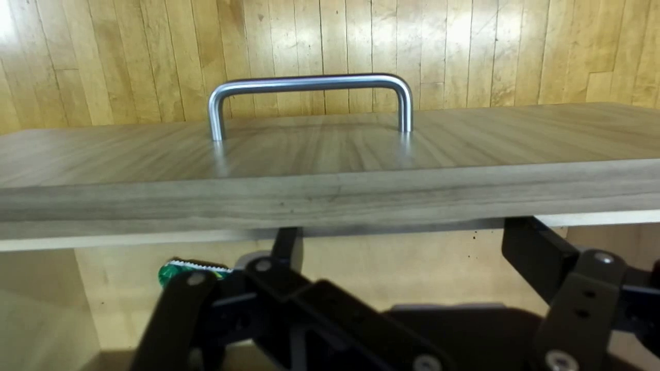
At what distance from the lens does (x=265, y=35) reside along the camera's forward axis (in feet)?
2.78

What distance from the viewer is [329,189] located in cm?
14.2

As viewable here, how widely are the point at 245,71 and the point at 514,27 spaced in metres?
0.61

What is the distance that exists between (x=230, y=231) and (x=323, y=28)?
79.0 centimetres

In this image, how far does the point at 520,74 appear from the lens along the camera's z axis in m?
0.88

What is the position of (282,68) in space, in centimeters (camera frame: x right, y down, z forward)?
(-11.4, -26.9, 86.8)

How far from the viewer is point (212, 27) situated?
0.84 meters

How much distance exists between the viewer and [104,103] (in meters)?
0.89

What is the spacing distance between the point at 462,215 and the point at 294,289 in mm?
75

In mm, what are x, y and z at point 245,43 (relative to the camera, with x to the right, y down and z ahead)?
(-195, -321, 851)

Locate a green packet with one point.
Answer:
[173, 272]

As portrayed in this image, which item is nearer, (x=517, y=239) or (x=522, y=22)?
(x=517, y=239)

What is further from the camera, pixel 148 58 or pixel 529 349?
pixel 148 58

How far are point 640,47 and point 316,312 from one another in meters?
1.10

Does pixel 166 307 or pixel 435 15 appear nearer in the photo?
pixel 166 307

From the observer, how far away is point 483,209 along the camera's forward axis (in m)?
0.14

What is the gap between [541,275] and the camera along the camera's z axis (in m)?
0.14

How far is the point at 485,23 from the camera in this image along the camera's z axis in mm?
841
